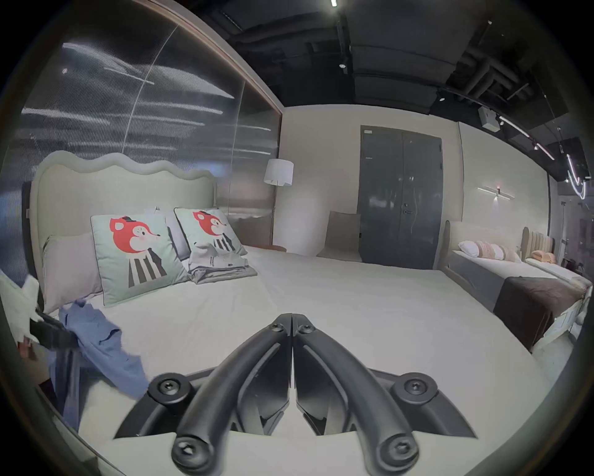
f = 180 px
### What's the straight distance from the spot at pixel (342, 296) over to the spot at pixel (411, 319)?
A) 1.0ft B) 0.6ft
A) 1.0ft

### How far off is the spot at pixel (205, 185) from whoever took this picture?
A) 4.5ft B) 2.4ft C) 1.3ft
A) 4.5ft

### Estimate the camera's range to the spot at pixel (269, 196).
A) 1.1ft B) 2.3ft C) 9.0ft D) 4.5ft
C) 9.0ft

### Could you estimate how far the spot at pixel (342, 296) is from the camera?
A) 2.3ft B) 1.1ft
A) 2.3ft

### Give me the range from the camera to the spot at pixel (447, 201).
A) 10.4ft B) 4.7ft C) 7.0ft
C) 7.0ft

